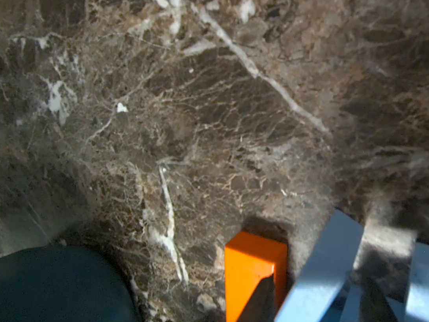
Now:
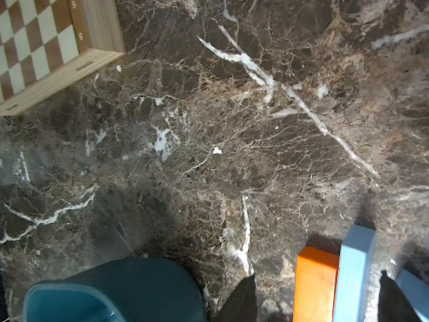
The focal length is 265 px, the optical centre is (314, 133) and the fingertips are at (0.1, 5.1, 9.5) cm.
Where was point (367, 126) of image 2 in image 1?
[312, 60]
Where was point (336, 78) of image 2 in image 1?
out of view
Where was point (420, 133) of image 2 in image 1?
[389, 67]
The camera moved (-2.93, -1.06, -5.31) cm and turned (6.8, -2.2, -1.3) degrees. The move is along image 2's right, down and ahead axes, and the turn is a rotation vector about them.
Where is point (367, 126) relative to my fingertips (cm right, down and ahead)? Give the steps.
Same point in image 1: (312, 60)
Lens distortion: small
Without the rotation = (312, 60) rotated by (-6.8, 2.2, 1.3) degrees = (323, 93)
Disparity in x = 323 - 367 = -44 px
Pixels from centre = 323 - 314 = 9 px
Depth = (focal length * move right - pixels from centre * move ahead) / disparity = (265 * (-2.93) - 9 * (-5.31)) / (-44) = (-776.45 - (-47.79)) / (-44) = -728.66 / (-44) = 16.6 cm
Right of the camera = (x - centre x) * depth / focal length = (367 - 314) * 16.6 / 265 = 3.3 cm
Down from the camera = (y - centre y) * depth / focal length = (126 - 133) * 16.6 / 265 = -0.4 cm
From the fingertips = (right, down, depth) - fingertips = (3.3, -0.4, 16.6) - (0.1, 5.1, 9.5) = (3.2, -5.5, 7.1) cm
Is that point where the fingertips would close? no
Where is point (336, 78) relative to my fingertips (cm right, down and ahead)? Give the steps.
Same point in image 1: out of view, so can't triangulate
Depth: about 17.1 cm
Right of the camera: about 1.4 cm
Down from the camera: about -3.3 cm
From the fingertips = (right, down, depth) - fingertips = (1.4, -3.3, 17.1) - (0.1, 5.1, 9.5) = (1.3, -8.4, 7.6) cm
Is that point where the fingertips would close? no
